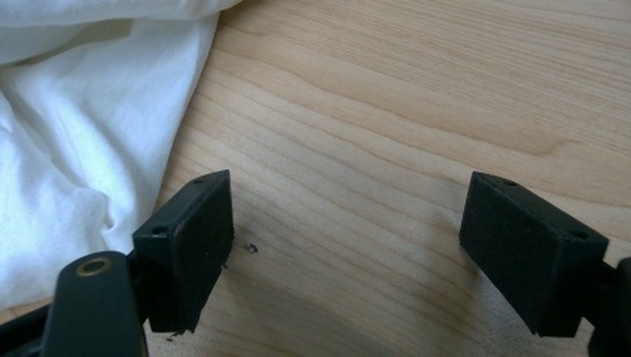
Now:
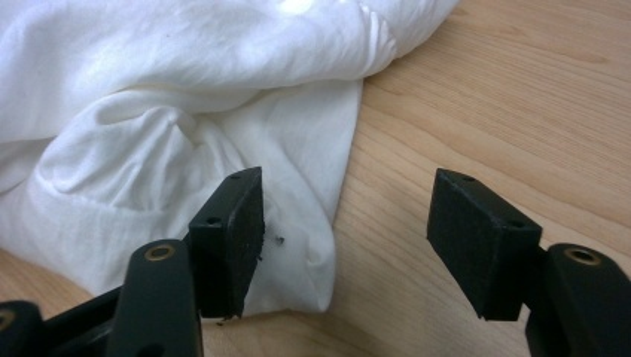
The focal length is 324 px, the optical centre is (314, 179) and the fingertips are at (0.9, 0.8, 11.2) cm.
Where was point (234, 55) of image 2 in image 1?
out of view
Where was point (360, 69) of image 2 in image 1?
[204, 4]
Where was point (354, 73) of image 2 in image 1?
[196, 10]
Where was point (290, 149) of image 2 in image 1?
[99, 105]
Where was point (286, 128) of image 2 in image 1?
[98, 82]
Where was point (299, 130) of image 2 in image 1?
[120, 82]
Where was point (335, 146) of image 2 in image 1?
[166, 97]
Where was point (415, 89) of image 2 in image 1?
[281, 28]
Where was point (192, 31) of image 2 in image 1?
out of view
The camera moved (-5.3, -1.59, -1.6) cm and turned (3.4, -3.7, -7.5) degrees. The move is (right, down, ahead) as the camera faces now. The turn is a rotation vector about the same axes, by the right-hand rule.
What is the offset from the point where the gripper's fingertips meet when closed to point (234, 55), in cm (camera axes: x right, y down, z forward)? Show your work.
Same point in image 1: out of view, so can't triangulate
Estimated depth ~ 12.3 cm
Right of the camera = (x - centre x) * depth / focal length = (234 - 314) * 12.3 / 324 = -3.0 cm
Down from the camera = (y - centre y) * depth / focal length = (55 - 179) * 12.3 / 324 = -4.7 cm
From the fingertips = (right, down, depth) - fingertips = (-3.0, -4.7, 12.3) - (0.9, 0.8, 11.2) = (-3.9, -5.5, 1.1) cm
Between the fingers? no
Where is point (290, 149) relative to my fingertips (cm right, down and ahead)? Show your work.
Same point in image 1: (99, 105)
Lens distortion: small
Corrected for the turn = (99, 105) rotated by (-3.4, 3.7, 7.5) degrees = (140, 103)
Disparity in x = 140 - 290 = -150 px
Pixels from centre = 140 - 314 = -174 px
Depth = (focal length * move right - pixels from centre * move ahead) / disparity = (324 * (-5.3) - (-174) * (-1.6)) / (-150) = (-1717.2 - 278.4) / (-150) = -1995.6 / (-150) = 13.3 cm
Right of the camera = (x - centre x) * depth / focal length = (290 - 314) * 13.3 / 324 = -1.0 cm
Down from the camera = (y - centre y) * depth / focal length = (149 - 179) * 13.3 / 324 = -1.2 cm
From the fingertips = (right, down, depth) - fingertips = (-1.0, -1.2, 13.3) - (0.9, 0.8, 11.2) = (-1.9, -2.0, 2.1) cm
Between the fingers? no
